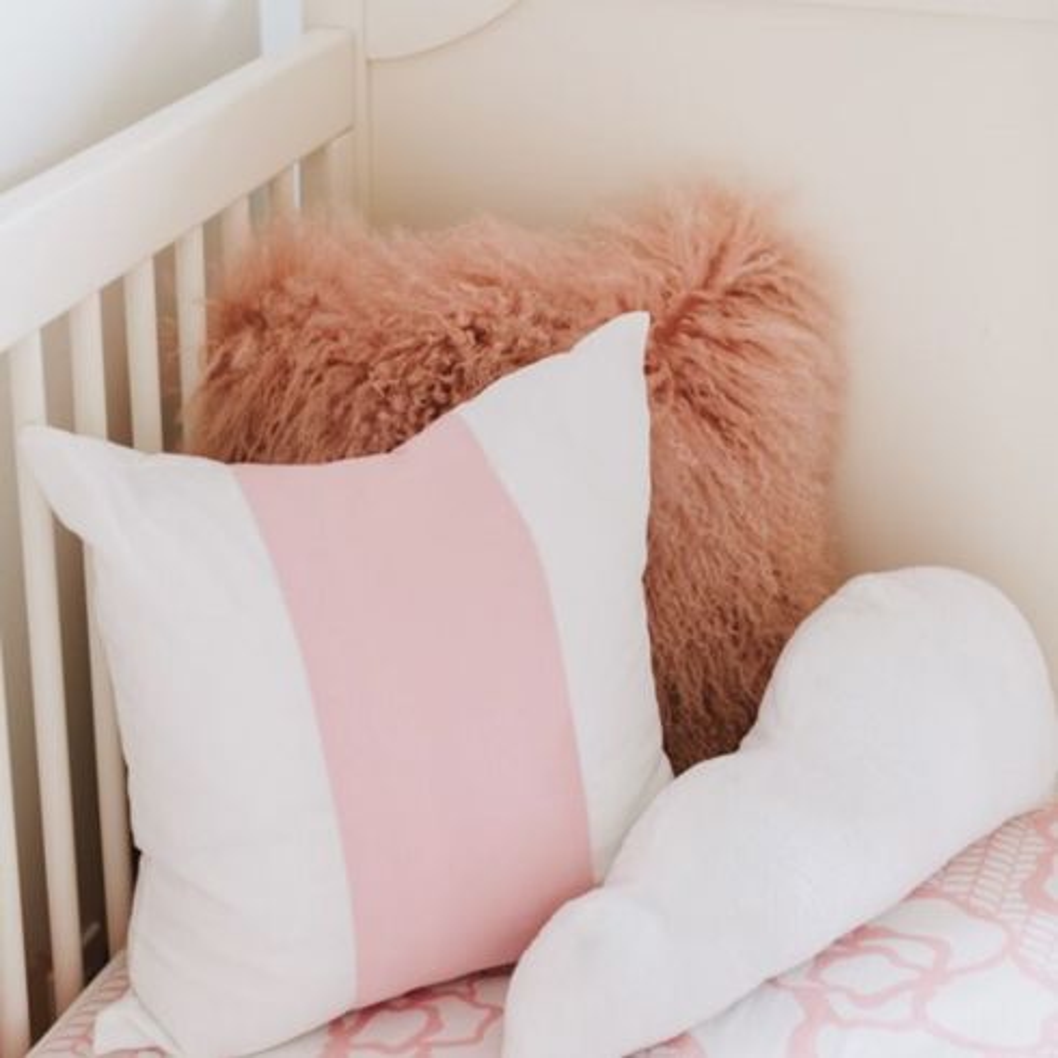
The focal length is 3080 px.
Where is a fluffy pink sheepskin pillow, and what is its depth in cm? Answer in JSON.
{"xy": [525, 305], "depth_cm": 217.6}
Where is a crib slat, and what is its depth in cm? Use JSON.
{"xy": [48, 687], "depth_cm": 201.4}
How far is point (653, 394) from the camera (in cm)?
217.0
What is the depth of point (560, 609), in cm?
202.7
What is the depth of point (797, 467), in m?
2.227
